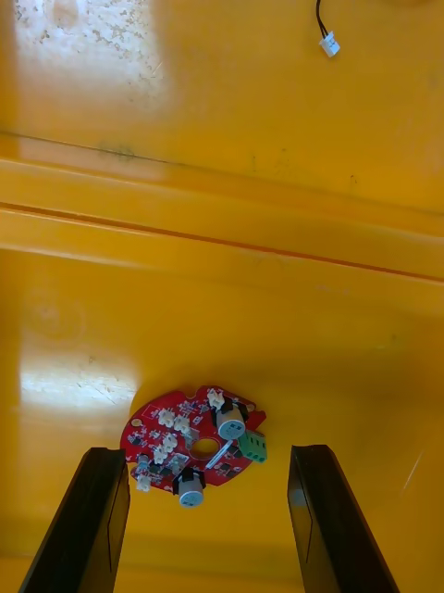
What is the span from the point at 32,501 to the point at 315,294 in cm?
26.3

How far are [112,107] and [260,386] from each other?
0.176m

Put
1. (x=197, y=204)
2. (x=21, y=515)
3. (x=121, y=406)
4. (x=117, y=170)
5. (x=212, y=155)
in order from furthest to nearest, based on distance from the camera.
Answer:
(x=21, y=515) > (x=121, y=406) > (x=212, y=155) > (x=117, y=170) > (x=197, y=204)

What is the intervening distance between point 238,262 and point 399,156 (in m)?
0.112

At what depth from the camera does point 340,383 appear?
22.8 cm

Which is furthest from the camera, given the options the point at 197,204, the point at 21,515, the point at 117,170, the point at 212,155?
the point at 21,515

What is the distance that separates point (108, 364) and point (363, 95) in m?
0.199

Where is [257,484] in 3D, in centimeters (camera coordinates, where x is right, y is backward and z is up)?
(3.2, -25.9, -14.1)

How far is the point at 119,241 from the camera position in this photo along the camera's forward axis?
0.421ft

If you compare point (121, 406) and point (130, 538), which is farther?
point (130, 538)

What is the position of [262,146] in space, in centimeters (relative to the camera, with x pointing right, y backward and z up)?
(2.4, -17.8, 6.9)

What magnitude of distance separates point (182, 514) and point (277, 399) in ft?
0.402

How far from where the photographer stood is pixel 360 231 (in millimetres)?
128

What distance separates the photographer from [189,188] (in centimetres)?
12.7

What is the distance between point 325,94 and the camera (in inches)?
6.69

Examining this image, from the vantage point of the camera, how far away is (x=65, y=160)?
156 millimetres

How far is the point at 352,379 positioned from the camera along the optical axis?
0.227m

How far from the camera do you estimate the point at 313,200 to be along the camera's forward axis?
0.519ft

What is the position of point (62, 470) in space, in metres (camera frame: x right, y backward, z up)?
(-0.106, -0.252, -0.128)

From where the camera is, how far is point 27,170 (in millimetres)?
119

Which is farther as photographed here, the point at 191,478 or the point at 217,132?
the point at 191,478

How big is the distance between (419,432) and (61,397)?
238 mm

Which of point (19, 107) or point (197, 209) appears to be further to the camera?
point (19, 107)
